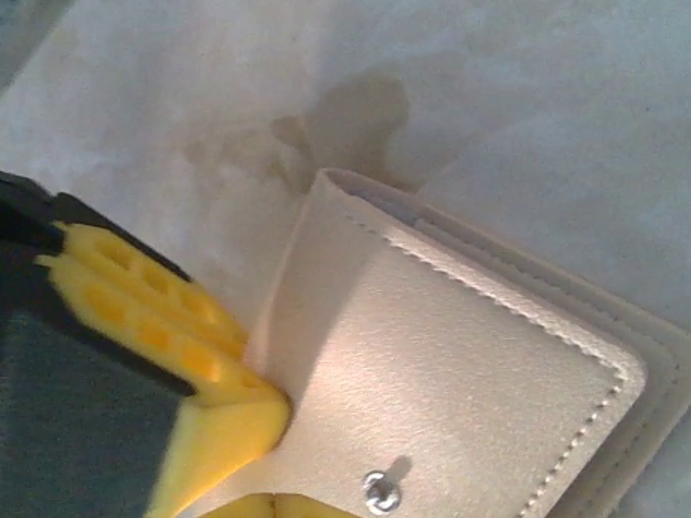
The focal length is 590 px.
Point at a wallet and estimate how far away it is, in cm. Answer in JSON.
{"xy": [482, 397], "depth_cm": 10.6}
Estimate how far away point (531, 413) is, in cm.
10.0
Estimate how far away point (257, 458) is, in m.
0.147
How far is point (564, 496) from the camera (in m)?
0.107
